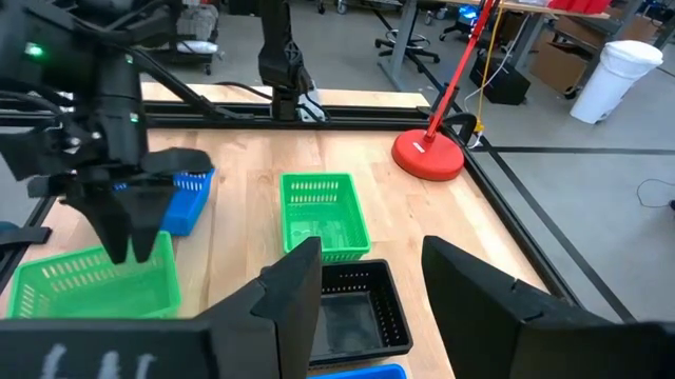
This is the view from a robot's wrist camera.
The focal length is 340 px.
> Does the left side of the frame lie nearer to the loose green basket at (96, 283) than the right side does?
Yes.
> With the camera held level facing south, which way from centre lies the loose green basket at (96, 283), east or west?
East.
